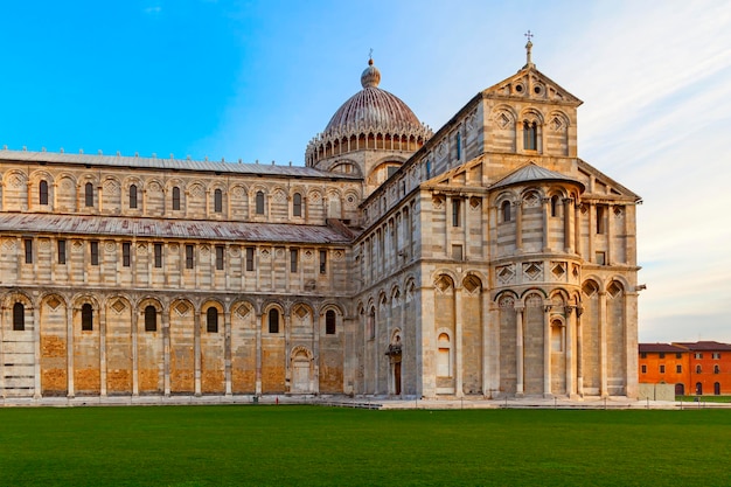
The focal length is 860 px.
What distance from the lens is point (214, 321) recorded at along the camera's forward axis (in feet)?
212

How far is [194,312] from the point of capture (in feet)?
210

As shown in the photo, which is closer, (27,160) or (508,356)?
(508,356)

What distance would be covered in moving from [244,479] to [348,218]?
196 ft

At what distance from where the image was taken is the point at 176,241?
64250 millimetres

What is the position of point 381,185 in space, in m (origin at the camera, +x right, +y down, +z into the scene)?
(1.25, -4.64, 68.62)

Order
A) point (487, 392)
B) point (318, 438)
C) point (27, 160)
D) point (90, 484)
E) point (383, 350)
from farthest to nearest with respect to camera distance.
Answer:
point (27, 160) → point (383, 350) → point (487, 392) → point (318, 438) → point (90, 484)

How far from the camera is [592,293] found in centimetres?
4981

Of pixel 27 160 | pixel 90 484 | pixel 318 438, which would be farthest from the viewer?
pixel 27 160

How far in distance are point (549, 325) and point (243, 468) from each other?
31969 millimetres

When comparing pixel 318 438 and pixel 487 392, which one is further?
pixel 487 392

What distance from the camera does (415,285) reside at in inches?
1937

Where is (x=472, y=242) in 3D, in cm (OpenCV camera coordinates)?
(604, -7, 4884)

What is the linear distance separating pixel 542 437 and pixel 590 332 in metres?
27.8

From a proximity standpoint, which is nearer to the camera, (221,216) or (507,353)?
(507,353)

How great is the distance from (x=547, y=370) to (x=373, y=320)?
17331 mm

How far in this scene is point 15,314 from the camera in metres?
60.9

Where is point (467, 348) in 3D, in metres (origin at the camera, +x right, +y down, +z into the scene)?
(5.68, 5.84, 48.03)

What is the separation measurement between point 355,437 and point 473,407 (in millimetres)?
19520

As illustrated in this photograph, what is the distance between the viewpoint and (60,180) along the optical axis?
2714 inches

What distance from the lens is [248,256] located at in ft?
215

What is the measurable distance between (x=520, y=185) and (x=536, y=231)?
2.72 m

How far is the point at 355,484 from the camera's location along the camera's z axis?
47.7 ft
